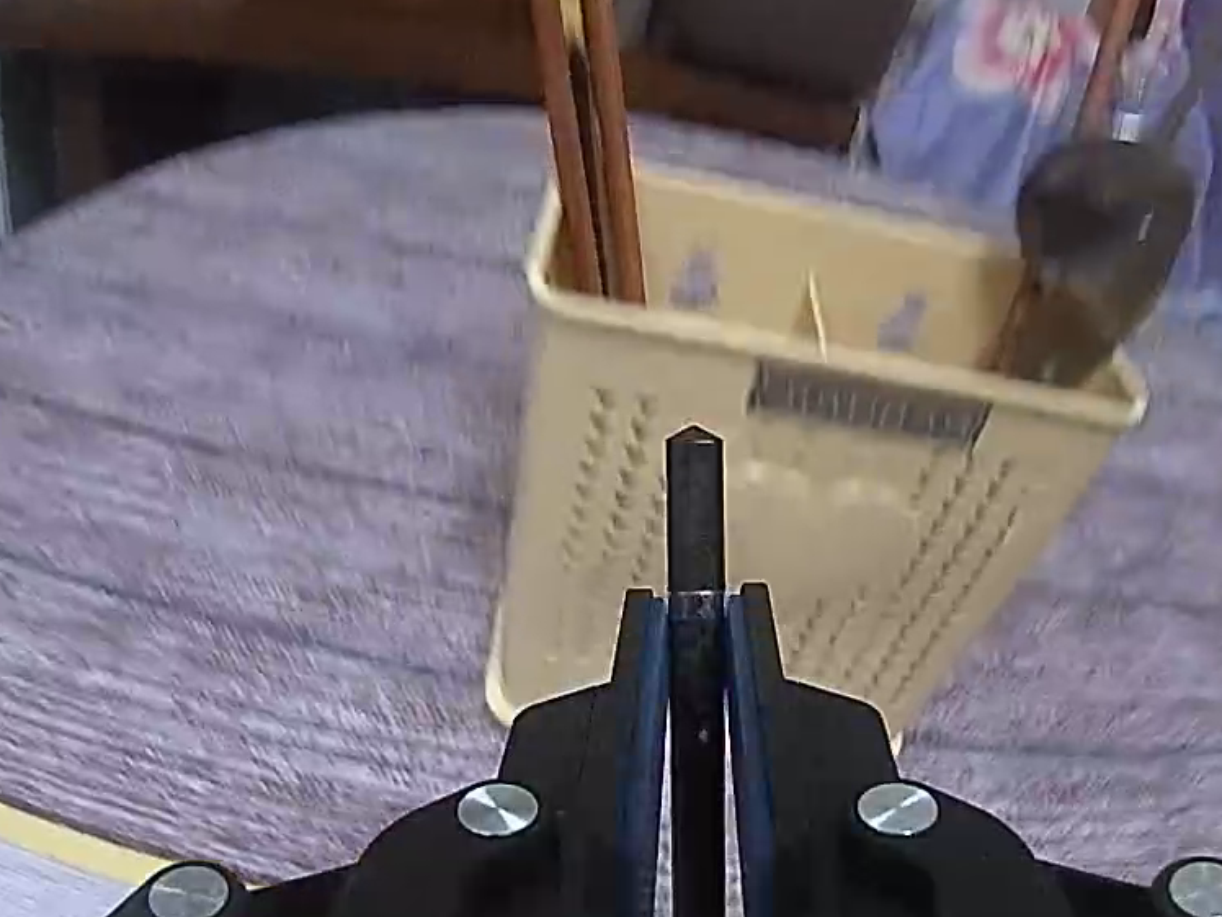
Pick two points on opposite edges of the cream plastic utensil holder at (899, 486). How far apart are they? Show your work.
Physical span ≈ 13.2 cm
Edge pixels: (521, 437), (1084, 491)
Span in the image = sqrt((1084 - 521)^2 + (491 - 437)^2) = 566 px
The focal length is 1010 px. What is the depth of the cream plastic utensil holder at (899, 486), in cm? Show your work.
Depth = focal length * physical span / span in the image = 1010 * 13.2 / 566 = 23.6 cm
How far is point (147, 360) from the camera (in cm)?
37.0
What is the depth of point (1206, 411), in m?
0.533
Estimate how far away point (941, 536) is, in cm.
23.6
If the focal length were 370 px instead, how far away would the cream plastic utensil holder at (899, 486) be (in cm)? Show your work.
Depth = focal length * physical span / span in the image = 370 * 13.2 / 566 = 8.6 cm
